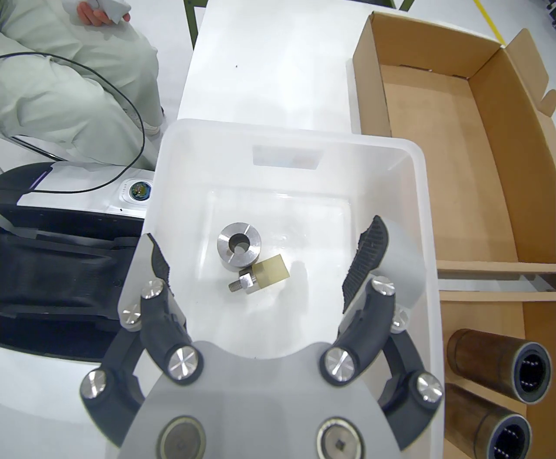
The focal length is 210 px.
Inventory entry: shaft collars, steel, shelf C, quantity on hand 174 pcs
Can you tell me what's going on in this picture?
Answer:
A two-fingered gripper is held over a translucent white plastic bin with a few small parts in it, with cardboard boxes to the right and a person at the upper left.
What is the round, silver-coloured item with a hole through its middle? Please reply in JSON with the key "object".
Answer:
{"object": "metal ring or collar"}
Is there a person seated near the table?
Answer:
Yes, someone in pale trousers is partly visible at the upper left.
I'd like the distance from the camera to the surface at (111, 53). Round it.
Answer:
Approx. 43 cm
Which is at a greater distance from the camera, the surface at (425, 221) or the steel collar at (239, 244)?
Answer:
The steel collar at (239, 244)
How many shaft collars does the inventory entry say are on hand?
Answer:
174 pcs
